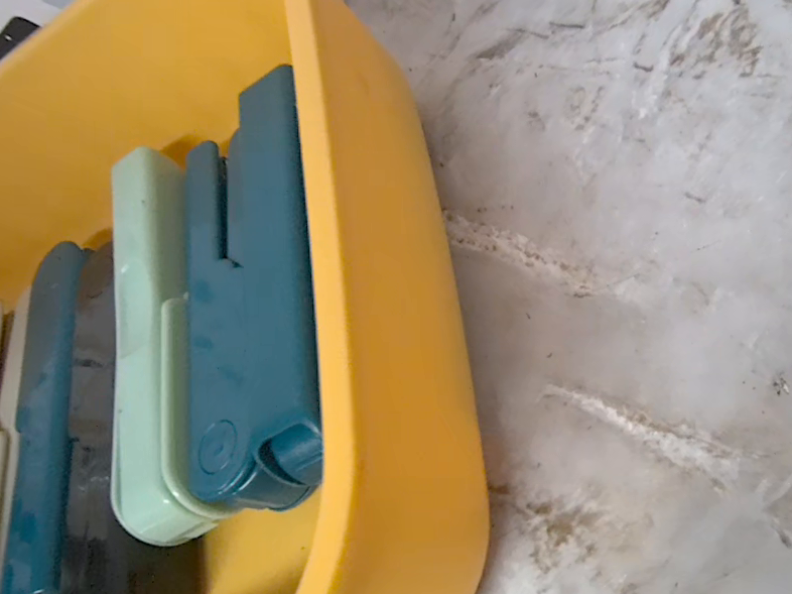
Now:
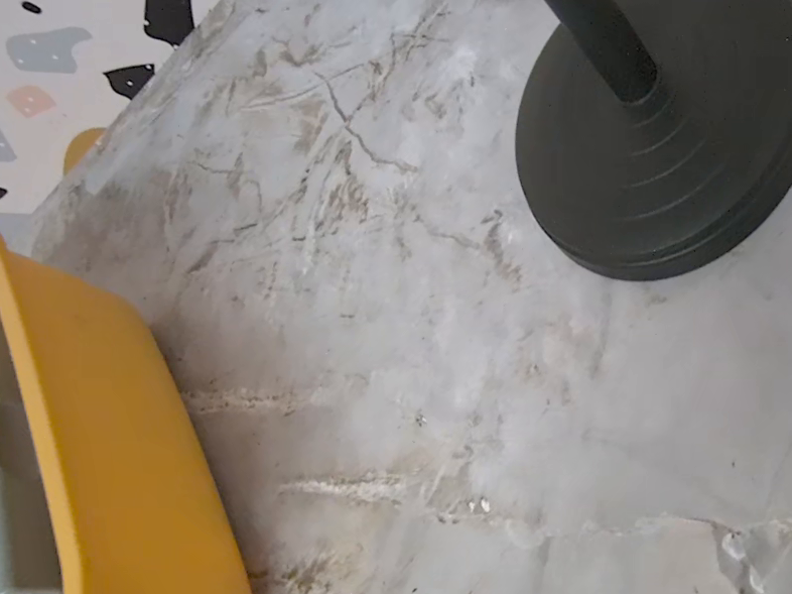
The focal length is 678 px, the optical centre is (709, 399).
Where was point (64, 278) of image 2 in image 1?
[347, 15]
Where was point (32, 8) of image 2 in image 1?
out of view
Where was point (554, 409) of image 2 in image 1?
out of view
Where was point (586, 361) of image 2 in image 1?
out of view
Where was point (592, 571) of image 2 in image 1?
out of view
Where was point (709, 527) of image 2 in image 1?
out of view
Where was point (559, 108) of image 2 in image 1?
out of view
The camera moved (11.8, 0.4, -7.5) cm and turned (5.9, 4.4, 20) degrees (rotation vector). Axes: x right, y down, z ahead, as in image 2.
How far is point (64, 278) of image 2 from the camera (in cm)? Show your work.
In image 1: (347, 15)
Lens distortion: small, but non-square pixels can throw off triangulation
Depth: about 29.1 cm
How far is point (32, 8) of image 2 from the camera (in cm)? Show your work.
In image 1: out of view, so can't triangulate
Depth: about 36.5 cm
